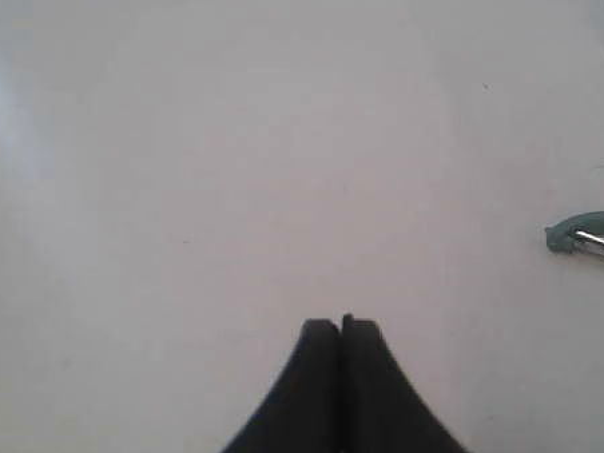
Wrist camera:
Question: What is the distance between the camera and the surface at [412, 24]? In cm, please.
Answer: 46.9 centimetres.

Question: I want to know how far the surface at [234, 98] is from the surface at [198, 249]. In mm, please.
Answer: 134 millimetres.

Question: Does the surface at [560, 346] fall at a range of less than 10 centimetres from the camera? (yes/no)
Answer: No.

